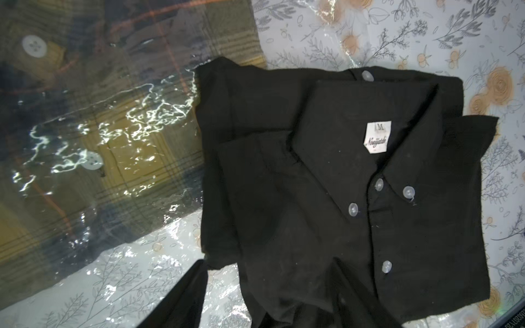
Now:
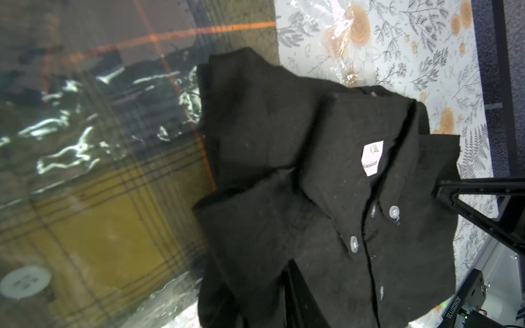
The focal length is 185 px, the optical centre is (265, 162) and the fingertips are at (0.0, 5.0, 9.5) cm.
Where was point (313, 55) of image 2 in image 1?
[306, 24]
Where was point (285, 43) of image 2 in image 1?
[277, 16]
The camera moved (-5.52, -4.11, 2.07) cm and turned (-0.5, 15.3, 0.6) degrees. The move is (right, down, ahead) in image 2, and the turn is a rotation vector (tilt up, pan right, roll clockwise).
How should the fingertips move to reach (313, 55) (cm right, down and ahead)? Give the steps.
In image 1: (306, 24)
Lens distortion: small
With the camera's turn undone = (306, 24) rotated by (0.5, -15.3, -0.6) degrees = (255, 24)
Disparity in x = 255 − 313 = -58 px
Pixels from centre = 255 − 265 = -10 px
Depth = (focal length × move right − pixels from centre × move ahead) / disparity = (185 × (-5.52) − (-10) × 2.07) / (-58) = (-1021.2 − (-20.7)) / (-58) = -1000.5 / (-58) = 17.2 cm
Right of the camera ≈ 4.5 cm
Down from the camera ≈ -9.3 cm
Offset = (right, down, depth) − fingertips = (4.5, -9.3, 17.2) − (0.0, 5.0, 9.5) = (4.5, -14.3, 7.7) cm
Is that point where the fingertips would close? no
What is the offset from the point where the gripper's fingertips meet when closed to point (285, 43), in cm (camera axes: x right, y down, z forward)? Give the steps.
In image 1: (277, 16)
Lens distortion: small
With the camera's turn undone = (277, 16) rotated by (0.5, -15.3, -0.6) degrees = (225, 11)
Disparity in x = 225 − 285 = -60 px
Pixels from centre = 225 − 265 = -40 px
Depth = (focal length × move right − pixels from centre × move ahead) / disparity = (185 × (-5.52) − (-40) × 2.07) / (-60) = (-1021.2 − (-82.8)) / (-60) = -938.4 / (-60) = 15.6 cm
Right of the camera ≈ 1.7 cm
Down from the camera ≈ -9.5 cm
Offset = (right, down, depth) − fingertips = (1.7, -9.5, 15.6) − (0.0, 5.0, 9.5) = (1.7, -14.5, 6.1) cm
Is that point where the fingertips would close? no
